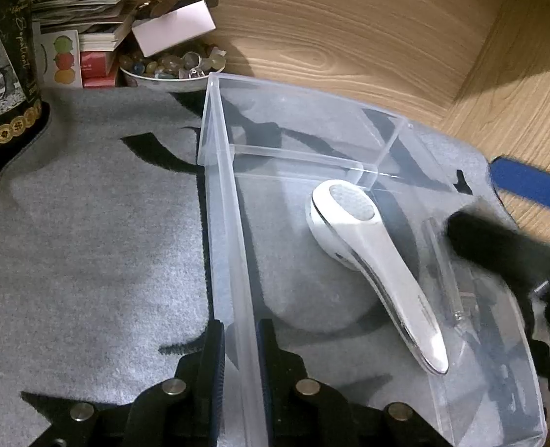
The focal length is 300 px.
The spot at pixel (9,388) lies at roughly 8.9 cm from the camera.
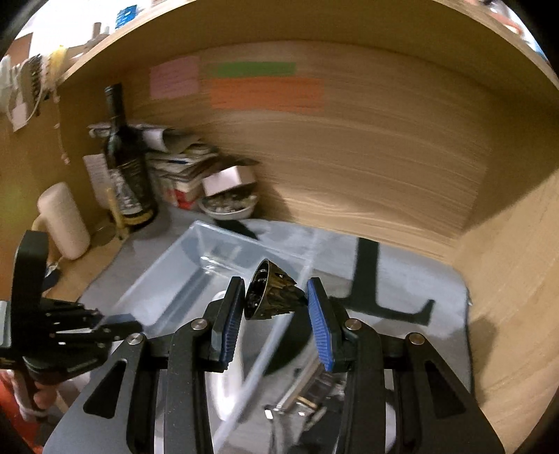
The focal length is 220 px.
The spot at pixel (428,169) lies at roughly 28.5 cm from the camera.
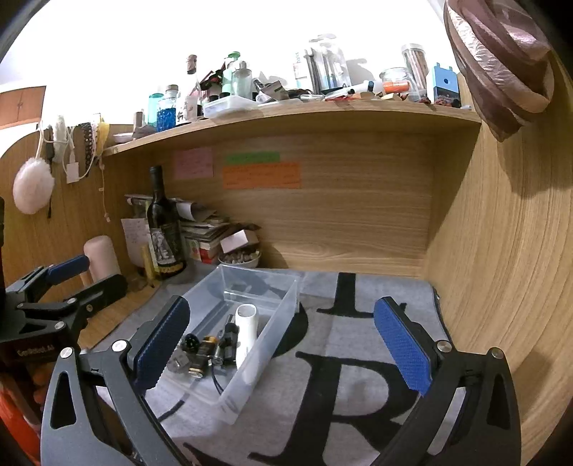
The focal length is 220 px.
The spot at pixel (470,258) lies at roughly 24.4 cm from the camera.
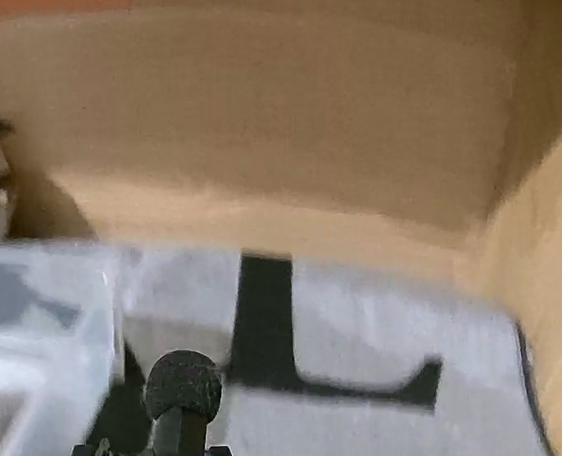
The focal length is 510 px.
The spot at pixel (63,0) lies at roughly 36.0 cm from the camera.
